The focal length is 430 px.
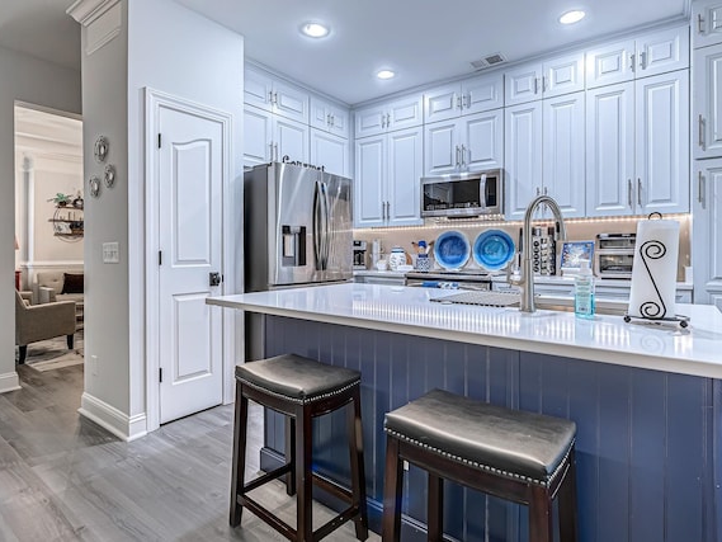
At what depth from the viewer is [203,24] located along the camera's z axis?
9.73 feet

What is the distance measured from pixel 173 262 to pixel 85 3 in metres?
1.78

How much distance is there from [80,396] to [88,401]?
52cm

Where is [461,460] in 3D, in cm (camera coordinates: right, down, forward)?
(25, 47, 107)

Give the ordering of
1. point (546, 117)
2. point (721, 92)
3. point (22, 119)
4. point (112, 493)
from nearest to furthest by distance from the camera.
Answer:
point (112, 493)
point (721, 92)
point (546, 117)
point (22, 119)

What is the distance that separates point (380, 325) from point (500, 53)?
3.11 metres

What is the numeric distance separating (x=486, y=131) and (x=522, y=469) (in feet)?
11.2

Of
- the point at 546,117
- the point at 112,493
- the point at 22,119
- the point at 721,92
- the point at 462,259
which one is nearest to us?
the point at 112,493

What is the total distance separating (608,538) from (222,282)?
2.64m

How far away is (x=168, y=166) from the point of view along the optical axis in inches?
109

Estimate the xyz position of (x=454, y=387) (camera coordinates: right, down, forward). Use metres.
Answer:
(0.33, 0.41, 1.51)

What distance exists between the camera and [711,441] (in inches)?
42.6

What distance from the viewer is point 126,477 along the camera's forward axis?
212 cm

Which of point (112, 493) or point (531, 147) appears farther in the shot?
point (531, 147)

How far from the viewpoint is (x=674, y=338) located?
3.62 ft

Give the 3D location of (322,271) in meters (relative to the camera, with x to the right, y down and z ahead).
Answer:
(-0.33, 0.00, 3.71)

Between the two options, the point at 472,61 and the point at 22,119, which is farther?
the point at 22,119

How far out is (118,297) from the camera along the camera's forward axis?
2696mm

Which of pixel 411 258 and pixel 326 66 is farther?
pixel 411 258

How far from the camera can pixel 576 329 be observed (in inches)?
47.9

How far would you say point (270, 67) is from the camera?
379 centimetres

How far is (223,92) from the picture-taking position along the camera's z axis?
3123 millimetres

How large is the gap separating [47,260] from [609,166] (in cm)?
785
